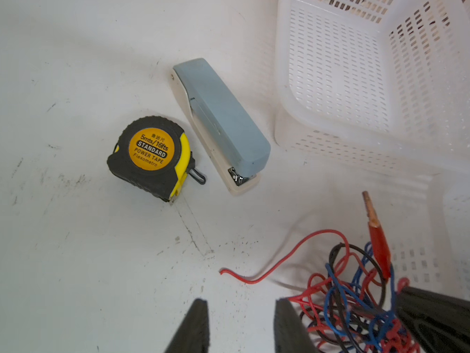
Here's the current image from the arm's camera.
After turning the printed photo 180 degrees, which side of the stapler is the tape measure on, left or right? right
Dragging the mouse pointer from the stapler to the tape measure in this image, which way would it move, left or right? left
